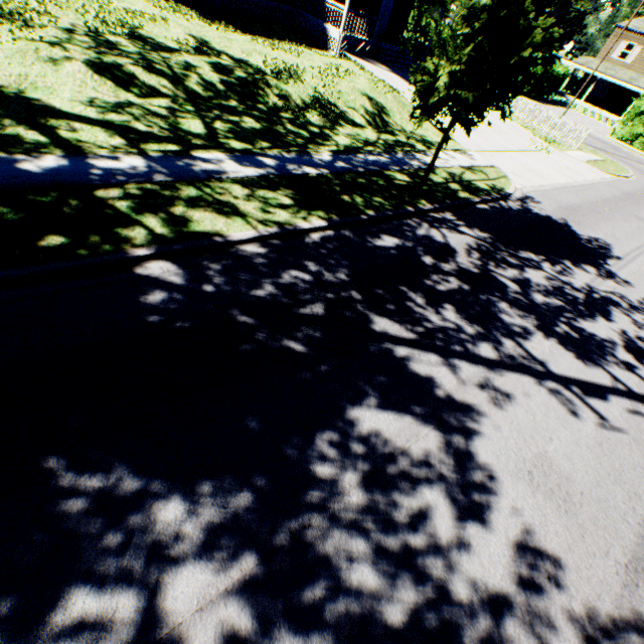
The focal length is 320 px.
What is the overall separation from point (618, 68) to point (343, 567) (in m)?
58.0

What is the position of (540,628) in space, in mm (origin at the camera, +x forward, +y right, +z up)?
(3146, 2139, -2994)

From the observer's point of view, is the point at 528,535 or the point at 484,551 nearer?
the point at 484,551

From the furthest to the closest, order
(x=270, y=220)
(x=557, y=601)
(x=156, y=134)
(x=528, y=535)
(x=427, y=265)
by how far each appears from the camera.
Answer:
(x=156, y=134) > (x=427, y=265) > (x=270, y=220) > (x=528, y=535) > (x=557, y=601)

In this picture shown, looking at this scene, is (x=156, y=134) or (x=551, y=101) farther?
(x=551, y=101)

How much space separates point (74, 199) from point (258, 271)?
326 centimetres

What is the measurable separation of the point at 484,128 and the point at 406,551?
21.1 metres

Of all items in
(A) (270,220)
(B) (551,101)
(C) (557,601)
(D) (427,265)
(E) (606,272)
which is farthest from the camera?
(B) (551,101)

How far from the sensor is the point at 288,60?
44.4 feet

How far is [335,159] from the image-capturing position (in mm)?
9523

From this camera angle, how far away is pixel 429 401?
463cm

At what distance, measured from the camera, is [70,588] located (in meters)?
2.53

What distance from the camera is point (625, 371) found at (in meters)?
6.33

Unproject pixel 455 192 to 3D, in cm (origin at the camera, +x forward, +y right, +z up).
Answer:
(1024, 424, 411)

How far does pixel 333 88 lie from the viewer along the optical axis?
13.0 meters

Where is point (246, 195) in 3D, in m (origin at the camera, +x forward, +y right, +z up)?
(6.88, -1.62, 2.70)

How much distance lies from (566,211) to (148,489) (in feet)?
50.2

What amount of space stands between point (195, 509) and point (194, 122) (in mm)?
9493

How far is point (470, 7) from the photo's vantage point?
6191 mm

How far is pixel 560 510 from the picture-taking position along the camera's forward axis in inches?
159

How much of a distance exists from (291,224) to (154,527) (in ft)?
17.7

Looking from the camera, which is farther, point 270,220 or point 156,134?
point 156,134

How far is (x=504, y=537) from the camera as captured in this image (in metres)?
3.63
